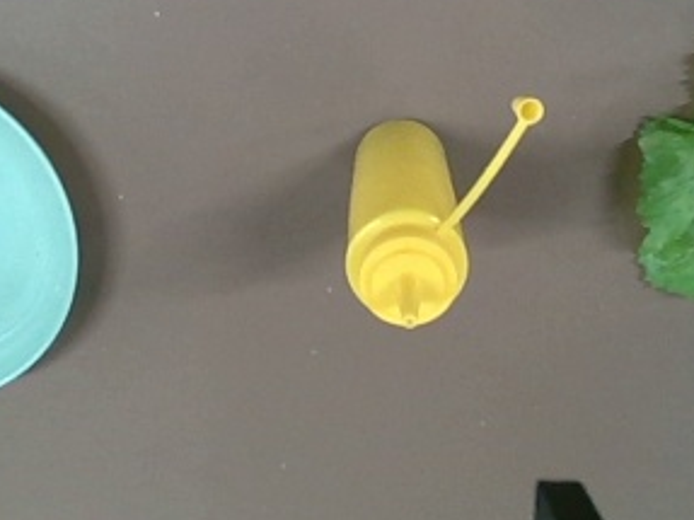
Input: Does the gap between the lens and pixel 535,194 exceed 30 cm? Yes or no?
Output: yes
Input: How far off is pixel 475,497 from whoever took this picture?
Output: 58.1 cm
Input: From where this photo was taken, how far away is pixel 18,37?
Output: 47.2 cm
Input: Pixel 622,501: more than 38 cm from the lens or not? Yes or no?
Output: yes
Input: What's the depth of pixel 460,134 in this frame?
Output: 48.8 cm
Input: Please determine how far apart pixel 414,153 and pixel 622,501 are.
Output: 27.8 cm
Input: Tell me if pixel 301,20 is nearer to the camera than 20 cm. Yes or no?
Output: no
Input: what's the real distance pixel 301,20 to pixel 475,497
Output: 30.4 cm
